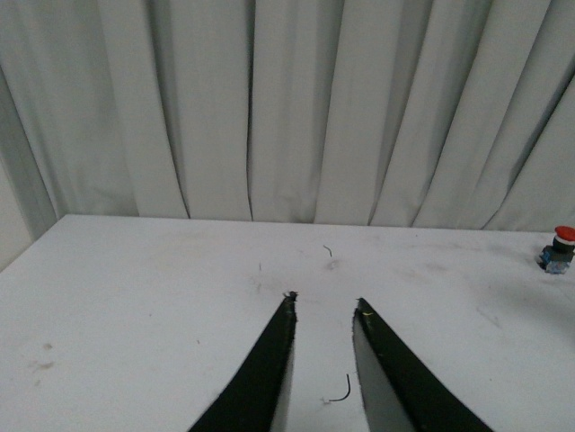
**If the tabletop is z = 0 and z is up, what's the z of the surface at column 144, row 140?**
Approximately 170 mm

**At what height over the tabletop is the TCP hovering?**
Approximately 296 mm

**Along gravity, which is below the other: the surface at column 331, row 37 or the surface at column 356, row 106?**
The surface at column 356, row 106

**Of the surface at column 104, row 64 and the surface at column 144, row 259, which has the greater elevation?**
The surface at column 104, row 64

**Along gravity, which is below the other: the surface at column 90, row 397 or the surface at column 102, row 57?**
The surface at column 90, row 397

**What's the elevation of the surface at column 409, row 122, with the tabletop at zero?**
Approximately 219 mm

